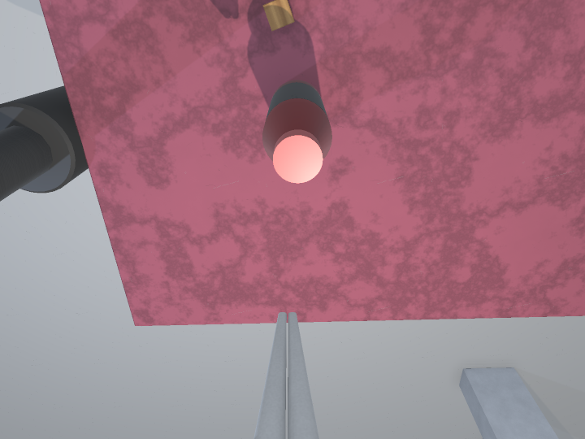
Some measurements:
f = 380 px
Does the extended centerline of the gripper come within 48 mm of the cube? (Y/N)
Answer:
N.
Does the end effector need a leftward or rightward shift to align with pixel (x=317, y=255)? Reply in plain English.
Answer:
To center on pixel (x=317, y=255), the arm must translate right.
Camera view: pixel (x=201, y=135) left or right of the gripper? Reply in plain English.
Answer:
Compared with the jaws, pixel (x=201, y=135) is off to the left.
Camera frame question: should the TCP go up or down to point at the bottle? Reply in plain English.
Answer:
Going by the hand-eye camera, the hand must shift toward the bottle up.
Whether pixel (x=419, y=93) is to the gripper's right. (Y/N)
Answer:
Y.
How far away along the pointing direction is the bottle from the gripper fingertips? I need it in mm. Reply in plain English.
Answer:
Looking down the gripper's axis, the fingertips are behind the bottle by 117 mm.
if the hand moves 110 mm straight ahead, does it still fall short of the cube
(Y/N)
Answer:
Y.
